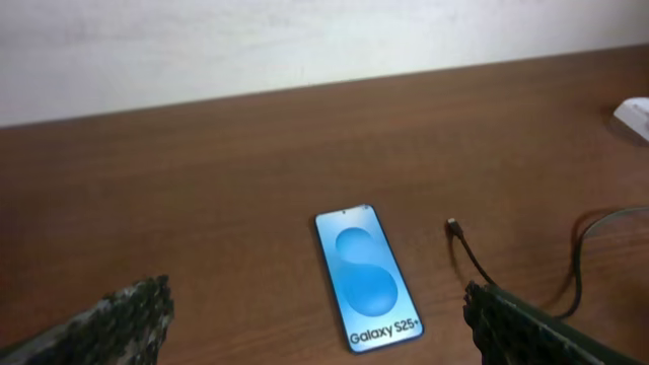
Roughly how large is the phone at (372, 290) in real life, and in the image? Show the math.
True span ≈ 15.5 cm
Edges: (350, 208), (388, 345)
Span in the image = √((388 - 350)² + (345 - 208)²) = 142 px
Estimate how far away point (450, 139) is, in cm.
50.4
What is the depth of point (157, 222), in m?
0.395
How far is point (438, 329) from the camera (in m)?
0.322
